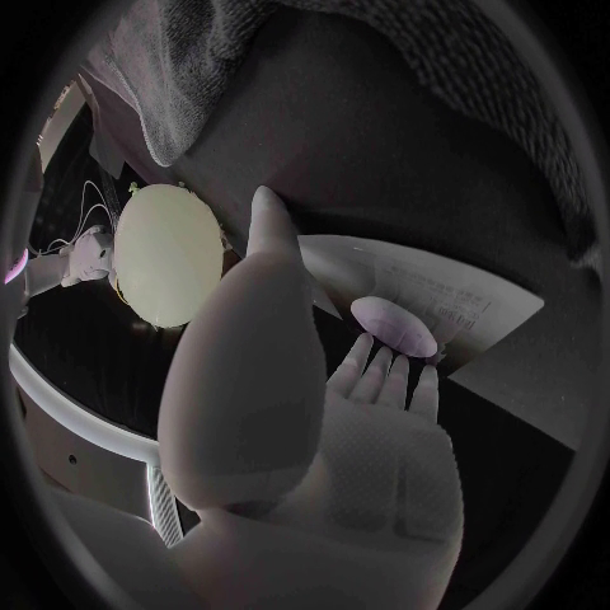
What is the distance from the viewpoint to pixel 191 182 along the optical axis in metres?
0.159

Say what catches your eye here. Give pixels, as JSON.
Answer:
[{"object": "packet", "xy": [437, 296]}]

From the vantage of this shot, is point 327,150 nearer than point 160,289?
Yes

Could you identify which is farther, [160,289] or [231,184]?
[160,289]

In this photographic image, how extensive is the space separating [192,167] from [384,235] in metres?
0.171

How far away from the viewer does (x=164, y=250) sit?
163mm

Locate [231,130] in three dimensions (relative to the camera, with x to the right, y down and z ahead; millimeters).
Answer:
(-38, -72, 67)

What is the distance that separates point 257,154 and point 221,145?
0.030m

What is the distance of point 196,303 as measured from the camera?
8.11 inches

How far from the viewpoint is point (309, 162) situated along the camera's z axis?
6.3 centimetres

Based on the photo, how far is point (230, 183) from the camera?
0.114m

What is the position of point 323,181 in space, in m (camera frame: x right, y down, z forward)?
(0.007, -0.043, 0.067)

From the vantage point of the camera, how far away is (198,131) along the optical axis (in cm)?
6.5

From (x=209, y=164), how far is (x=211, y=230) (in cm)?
10.2

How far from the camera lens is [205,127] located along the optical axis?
72 mm

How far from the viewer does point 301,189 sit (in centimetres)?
8.0

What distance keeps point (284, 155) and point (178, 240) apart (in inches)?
6.99

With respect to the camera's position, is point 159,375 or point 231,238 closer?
point 231,238
